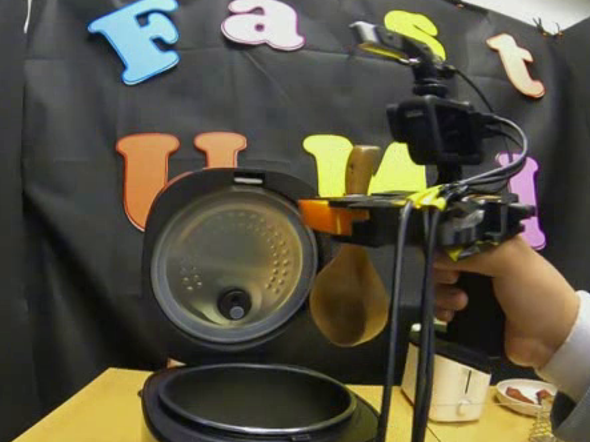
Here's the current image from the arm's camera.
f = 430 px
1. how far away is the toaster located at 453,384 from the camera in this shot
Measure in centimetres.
68.2
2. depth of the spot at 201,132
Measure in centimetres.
107.6
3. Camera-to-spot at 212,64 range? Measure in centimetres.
111.5
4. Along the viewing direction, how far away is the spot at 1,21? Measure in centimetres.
87.6
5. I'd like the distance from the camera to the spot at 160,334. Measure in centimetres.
45.1
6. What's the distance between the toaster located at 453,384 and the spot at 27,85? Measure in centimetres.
128.8
